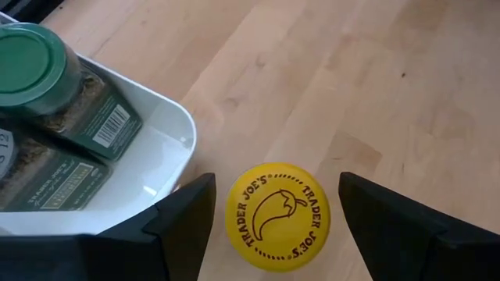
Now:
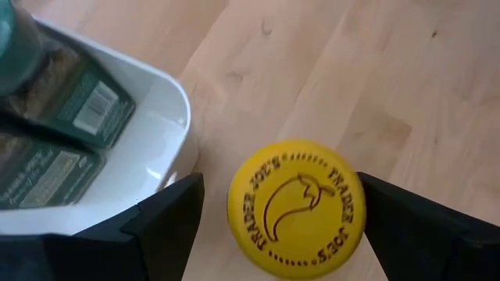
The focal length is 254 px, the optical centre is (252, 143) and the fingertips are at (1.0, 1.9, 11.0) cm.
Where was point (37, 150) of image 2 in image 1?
[63, 160]
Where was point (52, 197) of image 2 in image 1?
[65, 201]
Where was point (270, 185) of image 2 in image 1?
[258, 197]
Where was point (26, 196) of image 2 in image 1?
[47, 199]
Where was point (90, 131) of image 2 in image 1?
[104, 145]
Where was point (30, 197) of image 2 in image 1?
[50, 200]
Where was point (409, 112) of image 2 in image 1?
[381, 141]
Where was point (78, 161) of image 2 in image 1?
[91, 171]
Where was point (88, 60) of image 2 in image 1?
[112, 87]
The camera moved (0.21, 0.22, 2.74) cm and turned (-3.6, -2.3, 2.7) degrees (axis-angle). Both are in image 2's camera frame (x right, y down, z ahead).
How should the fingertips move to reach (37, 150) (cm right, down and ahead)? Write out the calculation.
Same point in image 1: (63, 160)
Lens distortion: small
Without the rotation = (63, 160) rotated by (3.6, 2.3, -2.7) degrees = (80, 152)
Parallax in x = 80 - 37 = 43 px
Pixels from centre = 80 - 252 = -172 px
Depth = (focal length × move right - pixels from centre × move ahead) / parallax = (254 × 0.21 - (-172) × 2.74) / 43 = (53.34 - (-471.28)) / 43 = 524.62 / 43 = 12.2 cm
Right of the camera ≈ -10.5 cm
Down from the camera ≈ 0.3 cm
Offset = (right, down, depth) - fingertips = (-10.5, 0.3, 12.2) - (1.0, 1.9, 11.0) = (-11.5, -1.6, 1.2) cm
If I closed now, would that point be between the fingertips? no
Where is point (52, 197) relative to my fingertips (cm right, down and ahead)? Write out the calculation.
Same point in image 1: (65, 201)
Lens distortion: small
Without the rotation = (65, 201) rotated by (3.6, 2.3, -2.7) degrees = (85, 191)
Parallax in x = 85 - 52 = 33 px
Pixels from centre = 85 - 252 = -167 px
Depth = (focal length × move right - pixels from centre × move ahead) / parallax = (254 × 0.21 - (-167) × 2.74) / 33 = (53.34 - (-457.58)) / 33 = 510.92 / 33 = 15.5 cm
Right of the camera = (x - centre x) × depth / focal length = (52 - 252) × 15.5 / 254 = -12.2 cm
Down from the camera = (y - centre y) × depth / focal length = (197 - 143) × 15.5 / 254 = 3.3 cm
Offset = (right, down, depth) - fingertips = (-12.2, 3.3, 15.5) - (1.0, 1.9, 11.0) = (-13.2, 1.4, 4.5) cm
If I closed now, would that point be between the fingertips? no
